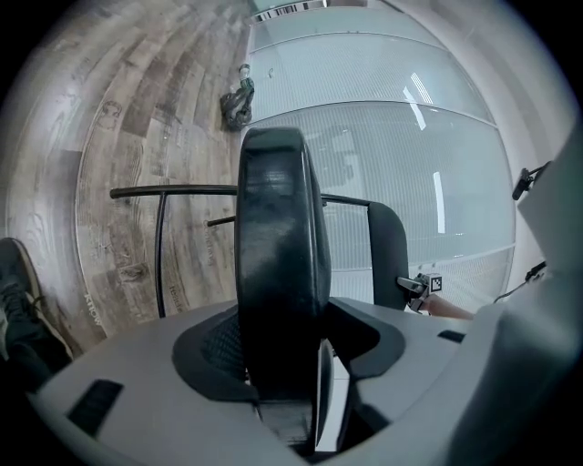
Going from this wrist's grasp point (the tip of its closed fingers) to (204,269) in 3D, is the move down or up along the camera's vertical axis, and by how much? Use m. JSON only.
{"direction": "down", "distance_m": 0.112}

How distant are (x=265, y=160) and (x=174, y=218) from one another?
0.53m

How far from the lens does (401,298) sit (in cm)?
39.9

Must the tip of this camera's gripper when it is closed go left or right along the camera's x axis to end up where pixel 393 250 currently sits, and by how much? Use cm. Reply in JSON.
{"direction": "right", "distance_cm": 34.8}

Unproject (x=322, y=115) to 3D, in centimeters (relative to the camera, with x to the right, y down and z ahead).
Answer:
(21.0, -79.9, 75.0)

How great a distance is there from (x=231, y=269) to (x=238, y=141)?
2.894ft

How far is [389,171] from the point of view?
693mm

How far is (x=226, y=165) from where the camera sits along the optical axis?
0.74m

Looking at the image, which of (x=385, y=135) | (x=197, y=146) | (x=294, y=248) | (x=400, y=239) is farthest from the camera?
(x=385, y=135)

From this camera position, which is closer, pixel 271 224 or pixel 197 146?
pixel 271 224

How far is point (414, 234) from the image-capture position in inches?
26.62

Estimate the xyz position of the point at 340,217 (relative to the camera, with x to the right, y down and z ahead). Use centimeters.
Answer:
(29.1, -9.5, 79.7)

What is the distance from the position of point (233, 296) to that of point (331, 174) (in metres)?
0.92

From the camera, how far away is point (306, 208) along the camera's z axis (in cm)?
9.4

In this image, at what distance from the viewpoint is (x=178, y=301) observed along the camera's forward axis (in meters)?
0.39

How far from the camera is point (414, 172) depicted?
0.65m

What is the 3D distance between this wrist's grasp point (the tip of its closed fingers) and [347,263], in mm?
784

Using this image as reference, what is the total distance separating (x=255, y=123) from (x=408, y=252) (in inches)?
54.56

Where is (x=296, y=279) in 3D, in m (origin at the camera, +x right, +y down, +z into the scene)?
(0.003, 0.031, 0.087)

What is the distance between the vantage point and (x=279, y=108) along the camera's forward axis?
2.613 feet

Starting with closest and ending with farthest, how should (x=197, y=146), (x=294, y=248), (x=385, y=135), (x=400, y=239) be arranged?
(x=294, y=248), (x=400, y=239), (x=197, y=146), (x=385, y=135)

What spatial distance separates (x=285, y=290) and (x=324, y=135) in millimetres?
983

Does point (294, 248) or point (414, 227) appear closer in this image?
point (294, 248)

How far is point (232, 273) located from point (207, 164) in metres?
0.60

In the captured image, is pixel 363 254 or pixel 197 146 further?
pixel 363 254

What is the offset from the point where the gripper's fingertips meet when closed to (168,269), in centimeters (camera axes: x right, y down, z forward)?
(-44.0, 7.7, 27.0)

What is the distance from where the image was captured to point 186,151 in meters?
0.46
